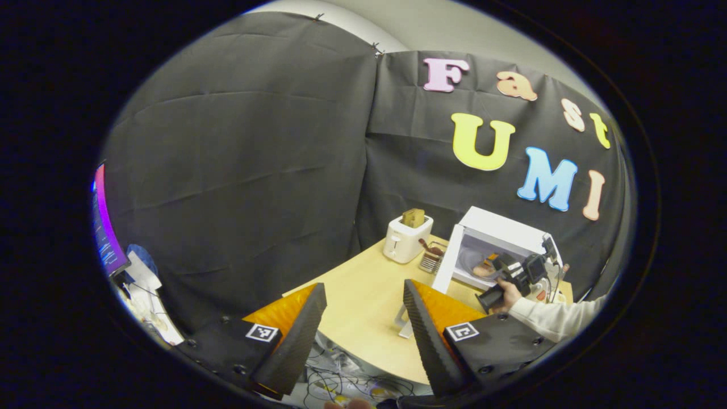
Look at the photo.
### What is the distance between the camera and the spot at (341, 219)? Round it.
107 cm

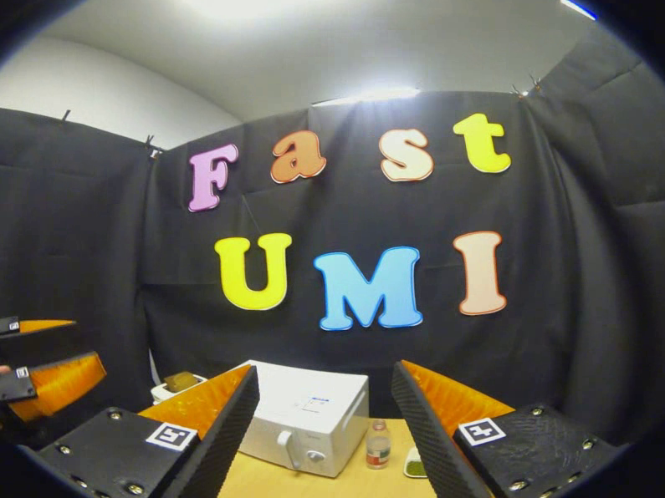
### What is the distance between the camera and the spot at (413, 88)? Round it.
237 cm

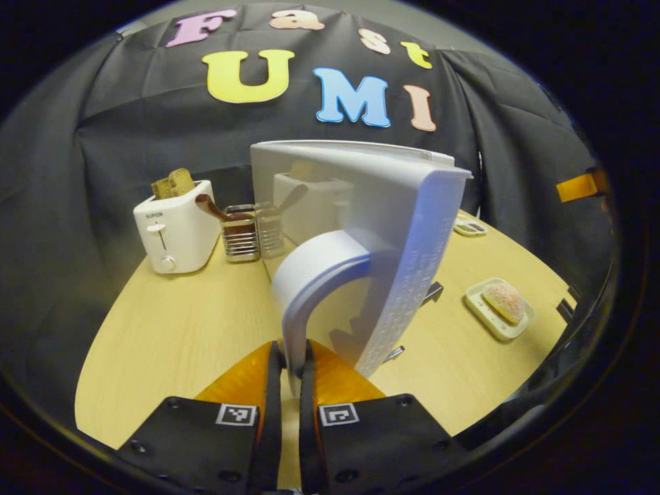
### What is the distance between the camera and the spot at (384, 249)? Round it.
8 cm

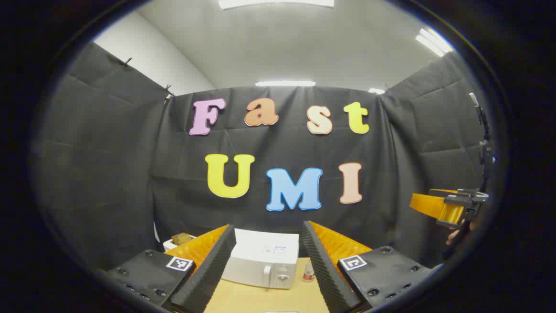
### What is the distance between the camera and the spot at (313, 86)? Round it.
116 cm

